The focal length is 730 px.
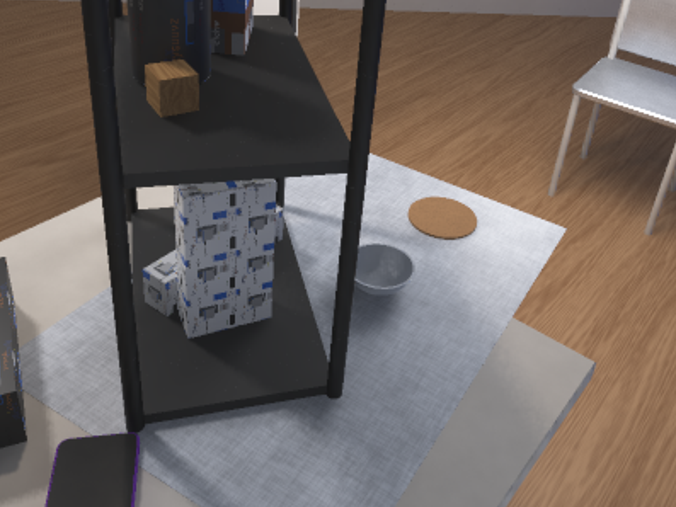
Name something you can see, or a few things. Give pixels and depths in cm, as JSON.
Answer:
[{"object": "coaster", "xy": [441, 218], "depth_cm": 104.6}, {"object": "box", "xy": [223, 254], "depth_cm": 76.7}, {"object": "block", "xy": [172, 87], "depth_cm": 63.3}]

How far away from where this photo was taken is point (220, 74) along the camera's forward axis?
2.375 ft

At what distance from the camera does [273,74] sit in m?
0.734

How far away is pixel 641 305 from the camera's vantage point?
228.0 centimetres

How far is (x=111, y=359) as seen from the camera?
809 millimetres

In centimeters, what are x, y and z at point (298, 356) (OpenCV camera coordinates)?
(-4.0, 10.8, 80.9)

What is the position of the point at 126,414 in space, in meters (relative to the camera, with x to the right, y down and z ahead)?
(-0.195, 0.147, 0.724)

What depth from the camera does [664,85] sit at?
8.342 ft

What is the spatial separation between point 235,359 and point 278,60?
1.051 feet

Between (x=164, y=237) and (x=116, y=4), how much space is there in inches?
11.70

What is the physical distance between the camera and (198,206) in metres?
0.718

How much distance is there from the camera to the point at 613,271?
2.407 m

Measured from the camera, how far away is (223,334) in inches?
32.61
